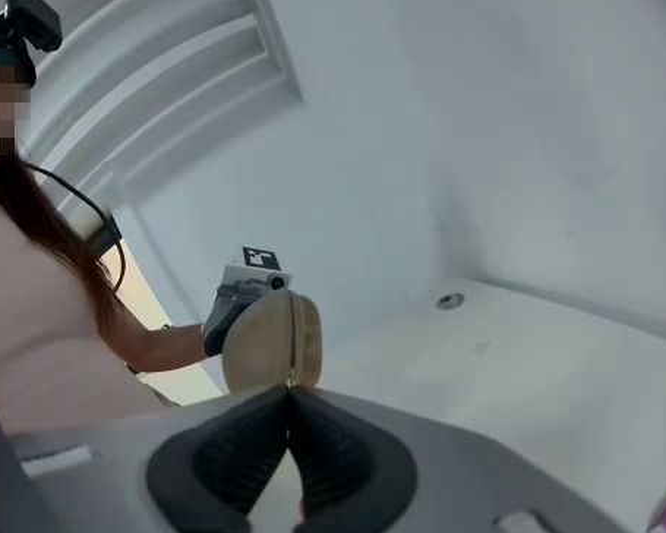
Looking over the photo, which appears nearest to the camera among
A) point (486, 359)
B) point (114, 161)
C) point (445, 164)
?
point (486, 359)

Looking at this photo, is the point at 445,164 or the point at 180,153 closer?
the point at 445,164

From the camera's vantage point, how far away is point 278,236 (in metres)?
0.944

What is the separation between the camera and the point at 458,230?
54.5 cm

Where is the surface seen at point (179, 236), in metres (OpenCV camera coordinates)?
(-0.696, -0.147, 0.857)

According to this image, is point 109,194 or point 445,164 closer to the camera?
point 445,164

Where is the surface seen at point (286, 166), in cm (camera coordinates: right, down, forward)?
(-19.5, -44.7, 92.0)

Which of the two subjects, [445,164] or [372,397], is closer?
[372,397]

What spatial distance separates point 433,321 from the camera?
468 millimetres

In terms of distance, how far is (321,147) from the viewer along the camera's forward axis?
0.934 meters

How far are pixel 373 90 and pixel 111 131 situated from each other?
119.1 centimetres

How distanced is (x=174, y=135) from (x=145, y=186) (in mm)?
285

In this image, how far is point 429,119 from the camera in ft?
1.411

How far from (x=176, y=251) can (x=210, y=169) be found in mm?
413

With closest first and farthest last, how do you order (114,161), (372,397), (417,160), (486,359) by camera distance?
1. (486,359)
2. (372,397)
3. (417,160)
4. (114,161)

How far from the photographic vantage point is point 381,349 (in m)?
0.469

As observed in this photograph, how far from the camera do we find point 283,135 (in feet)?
2.967

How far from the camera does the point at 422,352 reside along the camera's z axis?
0.400m

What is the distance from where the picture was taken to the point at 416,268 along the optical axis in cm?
86.0

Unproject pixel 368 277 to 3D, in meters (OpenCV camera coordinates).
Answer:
(0.160, 0.049, 1.017)

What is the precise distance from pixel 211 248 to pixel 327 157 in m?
0.662

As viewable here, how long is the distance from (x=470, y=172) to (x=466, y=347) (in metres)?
0.339

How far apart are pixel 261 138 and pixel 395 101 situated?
65.2 cm
